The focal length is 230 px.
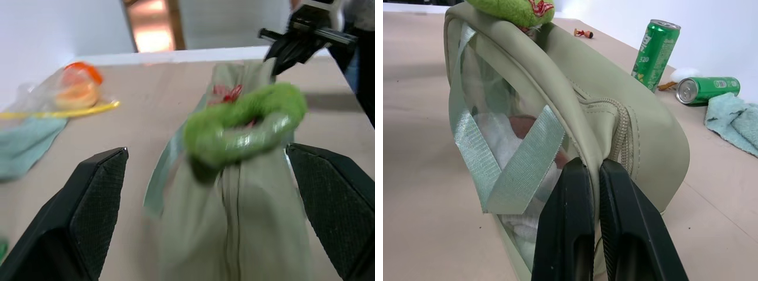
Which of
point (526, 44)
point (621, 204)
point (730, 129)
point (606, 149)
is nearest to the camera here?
point (621, 204)

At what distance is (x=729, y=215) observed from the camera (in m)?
0.28

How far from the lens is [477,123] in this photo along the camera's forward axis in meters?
0.21

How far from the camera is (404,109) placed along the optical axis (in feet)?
1.04

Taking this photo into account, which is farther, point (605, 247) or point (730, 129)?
point (730, 129)

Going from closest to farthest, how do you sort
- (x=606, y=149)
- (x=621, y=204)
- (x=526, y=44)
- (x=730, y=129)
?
1. (x=621, y=204)
2. (x=606, y=149)
3. (x=526, y=44)
4. (x=730, y=129)

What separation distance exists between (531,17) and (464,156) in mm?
123

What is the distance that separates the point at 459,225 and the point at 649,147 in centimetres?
18.3

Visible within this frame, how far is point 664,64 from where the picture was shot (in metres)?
0.43

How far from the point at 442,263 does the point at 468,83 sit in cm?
15.0

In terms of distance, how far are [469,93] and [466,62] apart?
0.088 ft

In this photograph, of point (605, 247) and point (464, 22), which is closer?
point (605, 247)

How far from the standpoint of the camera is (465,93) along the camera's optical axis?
20.3 centimetres

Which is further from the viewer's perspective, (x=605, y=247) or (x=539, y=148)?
(x=539, y=148)

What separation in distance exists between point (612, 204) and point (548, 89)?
66 millimetres

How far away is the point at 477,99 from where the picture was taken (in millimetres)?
204

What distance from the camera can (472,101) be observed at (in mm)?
205

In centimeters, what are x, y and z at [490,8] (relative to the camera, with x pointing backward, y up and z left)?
(-14.1, 8.2, 4.8)

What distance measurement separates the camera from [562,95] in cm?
10.7

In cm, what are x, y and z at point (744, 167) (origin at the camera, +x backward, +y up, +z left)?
(-35.7, -4.1, -27.7)

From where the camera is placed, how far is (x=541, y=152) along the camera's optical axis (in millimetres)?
117

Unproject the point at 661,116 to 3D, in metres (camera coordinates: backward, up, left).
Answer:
(-0.117, 0.013, -0.048)

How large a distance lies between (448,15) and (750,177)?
1.421 feet
